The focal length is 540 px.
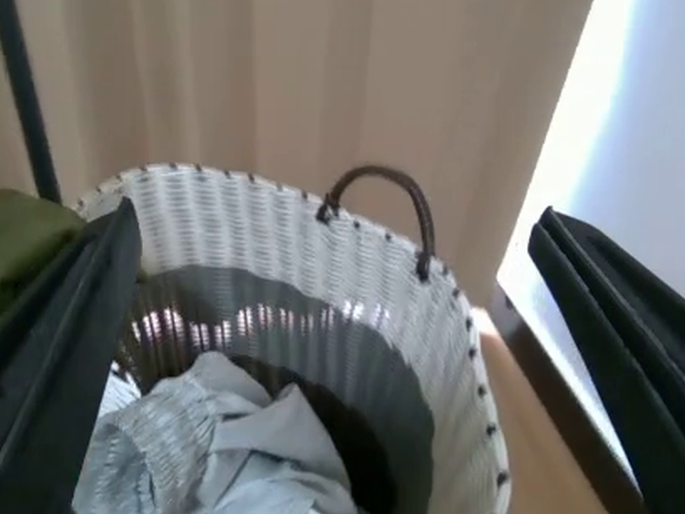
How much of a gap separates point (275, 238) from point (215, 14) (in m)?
0.359

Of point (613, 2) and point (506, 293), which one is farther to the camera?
point (506, 293)

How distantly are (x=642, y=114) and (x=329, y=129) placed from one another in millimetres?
450

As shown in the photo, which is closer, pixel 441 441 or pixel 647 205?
pixel 441 441

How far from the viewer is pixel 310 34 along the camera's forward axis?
2.670 feet

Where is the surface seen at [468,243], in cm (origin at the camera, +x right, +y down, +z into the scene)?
(24.4, -2.6, 109.1)

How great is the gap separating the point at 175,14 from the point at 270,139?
24.2cm

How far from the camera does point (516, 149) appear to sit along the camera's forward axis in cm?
96.2

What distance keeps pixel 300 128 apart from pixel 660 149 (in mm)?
514

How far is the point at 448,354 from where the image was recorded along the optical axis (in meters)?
0.496

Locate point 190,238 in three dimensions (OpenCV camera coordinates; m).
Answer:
(-0.190, -0.023, 0.668)

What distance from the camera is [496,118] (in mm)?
914

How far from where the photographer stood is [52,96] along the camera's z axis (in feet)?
2.495

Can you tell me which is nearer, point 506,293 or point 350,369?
point 350,369

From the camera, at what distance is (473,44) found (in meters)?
0.840

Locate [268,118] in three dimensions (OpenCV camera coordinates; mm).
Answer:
(-121, -226, 879)

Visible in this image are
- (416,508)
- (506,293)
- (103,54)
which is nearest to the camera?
(416,508)

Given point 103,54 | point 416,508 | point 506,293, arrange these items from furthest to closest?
1. point 506,293
2. point 103,54
3. point 416,508

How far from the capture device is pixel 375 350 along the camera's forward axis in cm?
61.4

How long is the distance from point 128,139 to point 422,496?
671mm

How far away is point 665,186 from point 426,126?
1.161 ft

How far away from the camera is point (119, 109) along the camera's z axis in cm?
80.8

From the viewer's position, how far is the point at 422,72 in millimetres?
852
